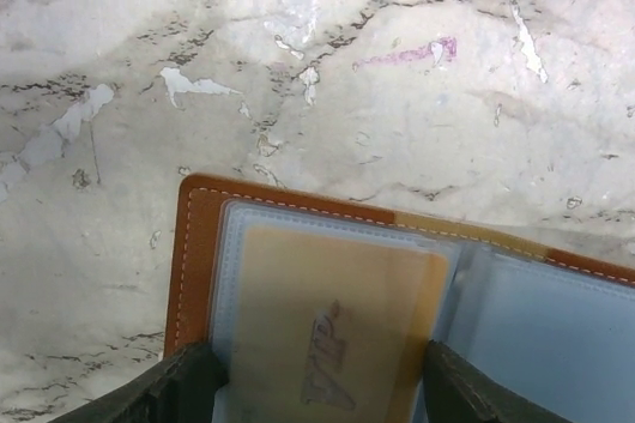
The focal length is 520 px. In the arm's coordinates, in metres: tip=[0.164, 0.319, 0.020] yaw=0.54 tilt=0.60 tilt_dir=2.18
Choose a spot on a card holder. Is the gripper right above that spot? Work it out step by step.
Card holder: pixel (320, 282)
Spot straight below the gripper: (317, 354)
Offset right in the image ≈ 0.002 m
Offset up in the image ≈ 0.022 m
Image right, in the arm's axes = (cos(yaw), sin(yaw)) = (cos(0.54), sin(0.54)) = (0.858, 0.514)
Image up, in the arm's axes = (-sin(yaw), cos(yaw)) = (-0.514, 0.858)
Move = offset right * image right + offset up * image up = 0.002 * (0.858, 0.514) + 0.022 * (-0.514, 0.858) = (-0.010, 0.020) m
Goal = tip + move = (0.164, 0.319) + (-0.010, 0.020) = (0.154, 0.339) m
Distance to move = sqrt((-0.010)^2 + 0.020^2) = 0.022 m
Lined up (within 0.02 m)? 0.022 >= 0.02, so no
